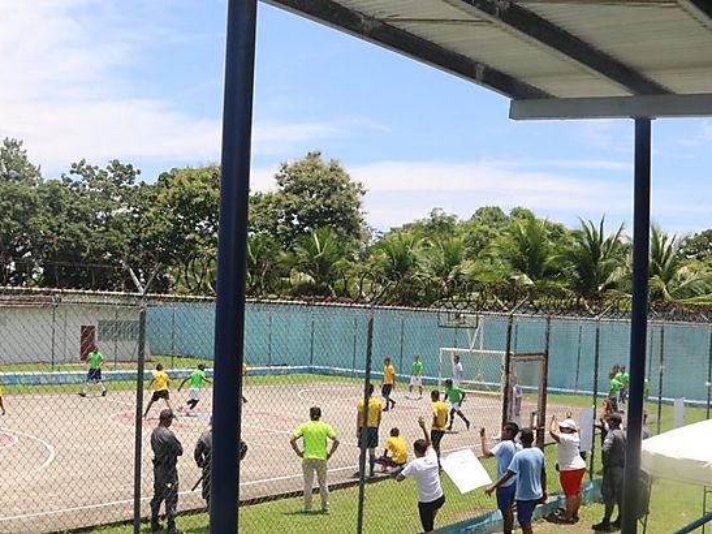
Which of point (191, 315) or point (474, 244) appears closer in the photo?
point (191, 315)

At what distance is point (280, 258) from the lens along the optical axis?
156 ft

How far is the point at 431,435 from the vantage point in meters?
19.6

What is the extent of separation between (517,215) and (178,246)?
85.5 ft

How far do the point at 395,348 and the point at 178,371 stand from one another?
940 centimetres

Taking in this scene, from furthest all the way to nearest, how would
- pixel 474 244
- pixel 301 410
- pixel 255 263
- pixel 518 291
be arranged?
pixel 474 244 → pixel 255 263 → pixel 518 291 → pixel 301 410

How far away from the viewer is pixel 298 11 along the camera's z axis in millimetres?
6422

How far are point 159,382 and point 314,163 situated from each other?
40696mm

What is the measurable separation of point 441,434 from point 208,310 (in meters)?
22.4

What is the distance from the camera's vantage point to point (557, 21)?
756 centimetres

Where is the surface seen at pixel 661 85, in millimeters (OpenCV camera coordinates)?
(2804, -1665, 9254)

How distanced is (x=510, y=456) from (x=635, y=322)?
4.07 metres

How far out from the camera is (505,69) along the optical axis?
895cm

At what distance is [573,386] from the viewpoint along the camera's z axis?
3847 cm

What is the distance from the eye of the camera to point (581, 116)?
967 centimetres

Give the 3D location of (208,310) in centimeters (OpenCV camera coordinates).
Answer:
(-598, 177, 4055)

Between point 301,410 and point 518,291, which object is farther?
point 518,291

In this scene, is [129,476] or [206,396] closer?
[129,476]

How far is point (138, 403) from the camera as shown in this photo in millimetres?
9948

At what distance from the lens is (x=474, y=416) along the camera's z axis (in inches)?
1171

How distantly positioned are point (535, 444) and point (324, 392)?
17.4m

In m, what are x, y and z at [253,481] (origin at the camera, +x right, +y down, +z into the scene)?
(-1.78, 3.71, 17.29)

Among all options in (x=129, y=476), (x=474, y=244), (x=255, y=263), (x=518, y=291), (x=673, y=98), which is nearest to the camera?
(x=673, y=98)
